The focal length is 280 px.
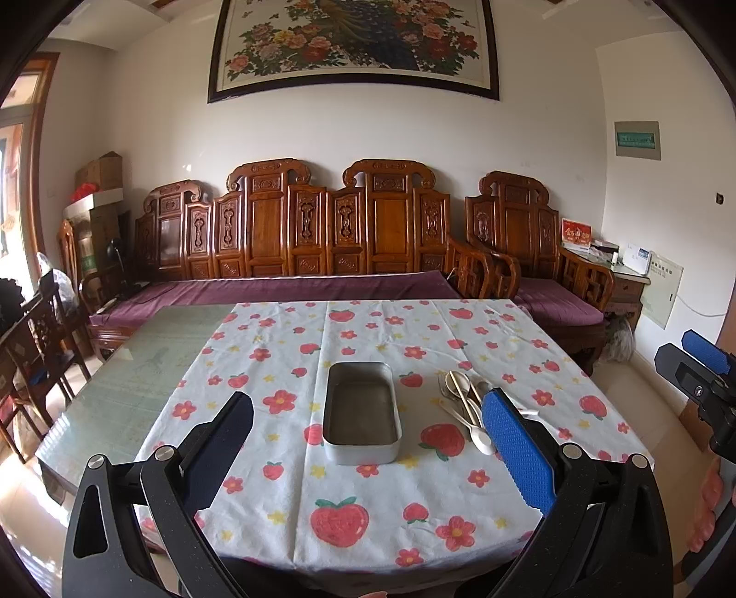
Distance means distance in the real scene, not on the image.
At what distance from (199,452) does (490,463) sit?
1.498ft

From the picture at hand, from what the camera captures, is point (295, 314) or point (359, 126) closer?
point (295, 314)

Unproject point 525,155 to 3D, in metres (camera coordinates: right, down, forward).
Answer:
(1.010, -1.012, 1.403)

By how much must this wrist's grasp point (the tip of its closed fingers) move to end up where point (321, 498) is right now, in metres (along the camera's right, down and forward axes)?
(-0.066, 0.234, 0.212)

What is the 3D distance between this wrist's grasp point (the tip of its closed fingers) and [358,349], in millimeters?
571

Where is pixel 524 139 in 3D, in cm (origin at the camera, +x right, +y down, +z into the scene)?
(100.7, -111.3, 135.8)

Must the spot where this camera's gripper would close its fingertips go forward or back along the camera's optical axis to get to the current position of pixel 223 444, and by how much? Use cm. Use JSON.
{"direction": "back", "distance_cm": 4.7}

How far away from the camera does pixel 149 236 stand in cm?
145.0

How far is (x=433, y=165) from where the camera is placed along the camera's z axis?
1.460m

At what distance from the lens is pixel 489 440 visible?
41.5cm

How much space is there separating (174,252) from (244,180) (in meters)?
0.666

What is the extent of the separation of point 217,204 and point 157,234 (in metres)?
0.512

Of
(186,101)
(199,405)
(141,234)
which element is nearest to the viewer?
(199,405)

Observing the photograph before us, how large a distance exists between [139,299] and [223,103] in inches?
50.45

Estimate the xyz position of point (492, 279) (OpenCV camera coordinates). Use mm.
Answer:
(489, -132, 1030)

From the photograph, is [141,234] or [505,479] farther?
[141,234]

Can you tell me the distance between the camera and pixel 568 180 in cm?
144.9

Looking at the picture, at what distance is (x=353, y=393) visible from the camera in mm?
554

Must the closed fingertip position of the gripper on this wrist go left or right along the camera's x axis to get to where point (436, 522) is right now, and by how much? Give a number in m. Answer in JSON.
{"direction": "right", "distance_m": 0.095}

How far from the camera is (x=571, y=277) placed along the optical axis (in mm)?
1415

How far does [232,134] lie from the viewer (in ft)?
4.318

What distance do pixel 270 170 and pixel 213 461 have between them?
65.25 inches

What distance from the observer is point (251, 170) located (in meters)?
1.392

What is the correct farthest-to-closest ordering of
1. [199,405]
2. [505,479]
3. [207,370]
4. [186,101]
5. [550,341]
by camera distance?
[186,101] > [550,341] > [207,370] > [199,405] > [505,479]

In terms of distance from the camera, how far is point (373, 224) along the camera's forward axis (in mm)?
1511

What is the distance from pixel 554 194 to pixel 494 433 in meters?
2.040

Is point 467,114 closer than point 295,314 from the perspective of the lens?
No
